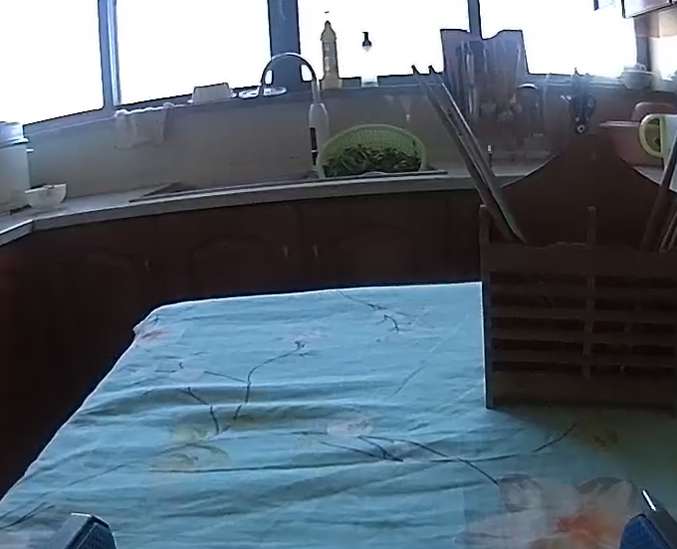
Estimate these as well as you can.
**what depth is pixel [436, 24] at**
2.199 m.

**How much deeper does pixel [228, 348] sit in the image than pixel [533, 418]?**
0.187 m.

**Need depth of pixel [22, 193] from the camera.**
1.719 m.

**distance camera pixel [464, 505]**
0.333 m.

**Which of pixel [579, 483] and pixel [4, 11] is at the greater distance from the camera?**
Pixel [4, 11].

**What's the distance between pixel [464, 505] and pixel [22, 193]?**
1.778 m.

